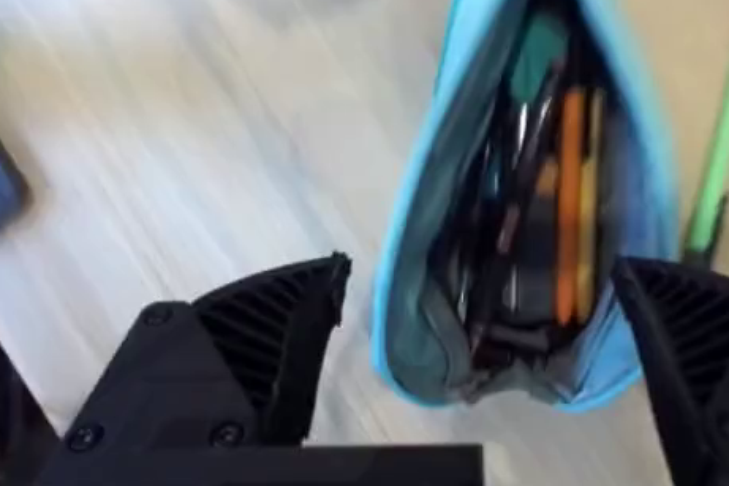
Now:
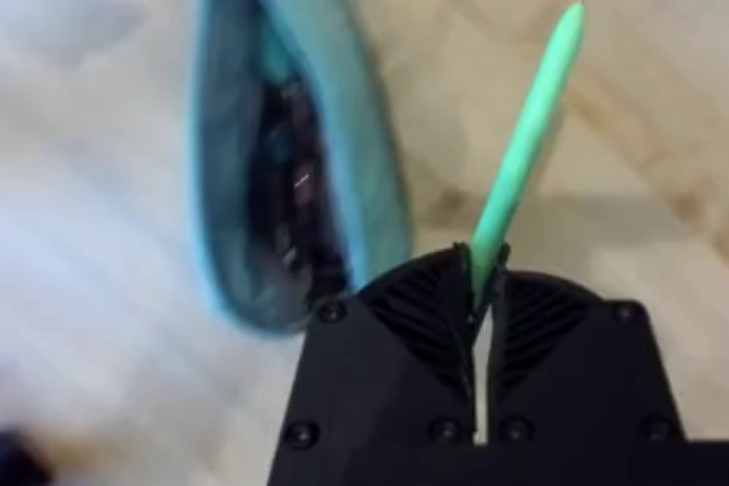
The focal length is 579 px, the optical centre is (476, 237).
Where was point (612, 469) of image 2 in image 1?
on the gripper
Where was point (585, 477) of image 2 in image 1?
on the gripper
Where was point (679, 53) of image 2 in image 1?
out of view
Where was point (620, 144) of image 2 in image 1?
out of view
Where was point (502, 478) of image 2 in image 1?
on the gripper
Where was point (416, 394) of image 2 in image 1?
on the gripper
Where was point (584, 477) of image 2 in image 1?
on the gripper
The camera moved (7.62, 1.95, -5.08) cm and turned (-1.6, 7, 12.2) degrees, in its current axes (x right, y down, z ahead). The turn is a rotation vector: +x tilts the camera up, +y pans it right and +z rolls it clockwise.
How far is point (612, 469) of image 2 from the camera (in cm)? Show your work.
In image 1: it moves with the camera, so can't triangulate
Estimated depth ≈ 10.2 cm
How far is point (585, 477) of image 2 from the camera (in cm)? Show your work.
In image 1: it moves with the camera, so can't triangulate
Estimated depth ≈ 10.1 cm
